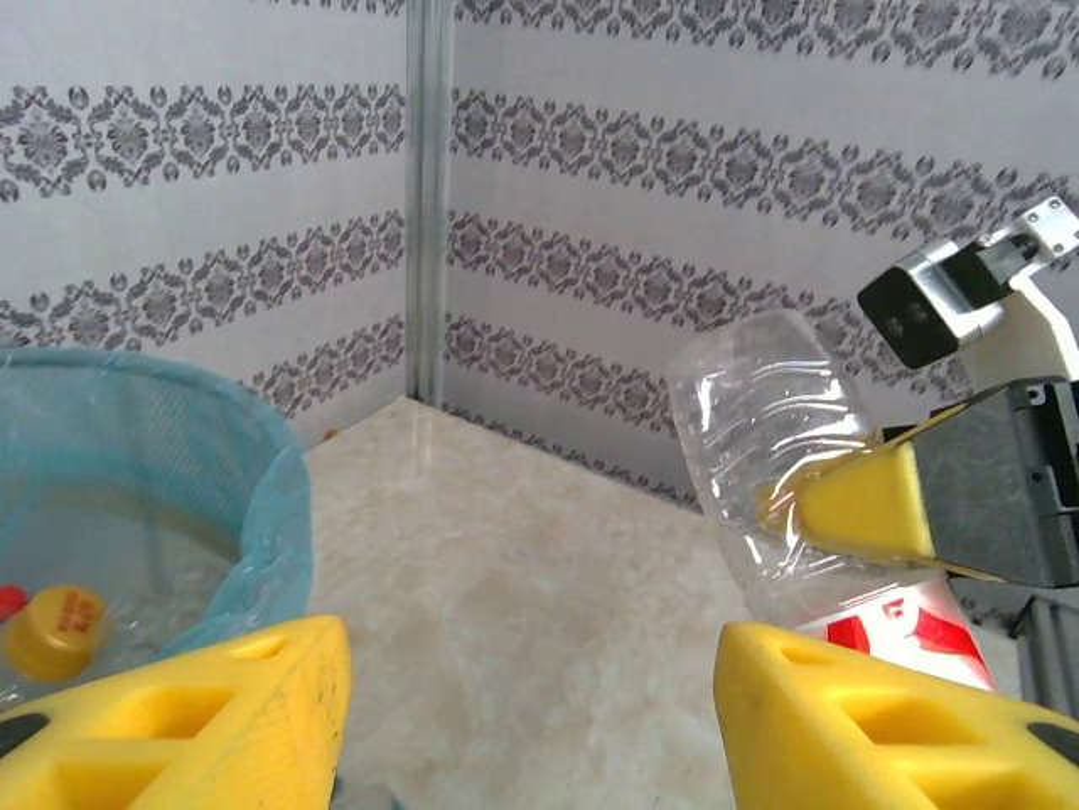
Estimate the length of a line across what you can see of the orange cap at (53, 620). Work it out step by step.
Real size: about 3.3 cm
Opposite edges: (53, 586), (53, 680)
Apparent size = 680 - 586 = 94 px
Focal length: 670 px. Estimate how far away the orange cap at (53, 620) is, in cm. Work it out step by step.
Distance from the camera = focal length * real size / apparent size = 670 * 3.3 / 94 = 23.5 cm
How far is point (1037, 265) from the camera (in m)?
0.232
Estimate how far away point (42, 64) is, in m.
0.435
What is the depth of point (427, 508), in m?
0.677
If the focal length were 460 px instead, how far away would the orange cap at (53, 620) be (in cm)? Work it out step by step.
Distance from the camera = focal length * real size / apparent size = 460 * 3.3 / 94 = 16.1 cm
